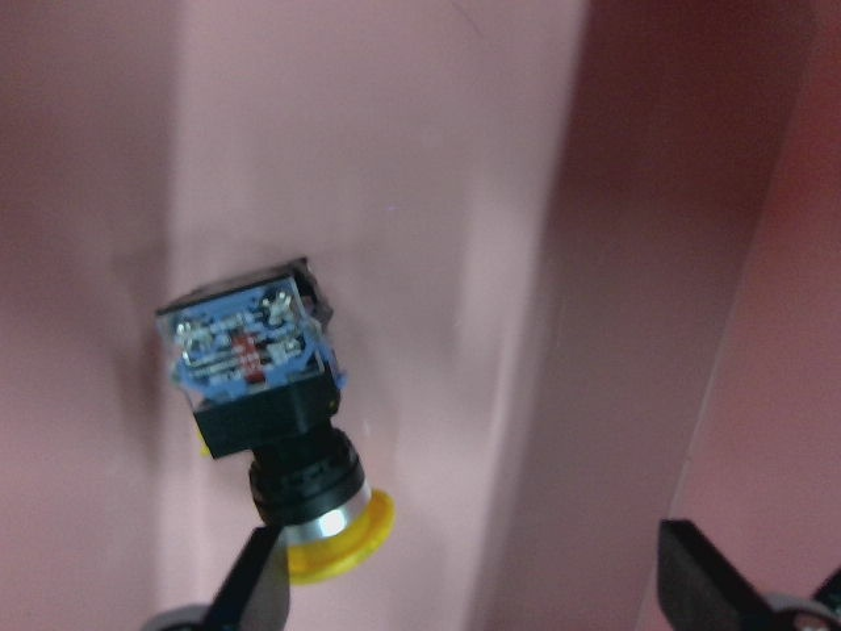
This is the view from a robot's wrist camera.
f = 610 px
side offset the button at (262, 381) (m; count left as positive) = 0.049
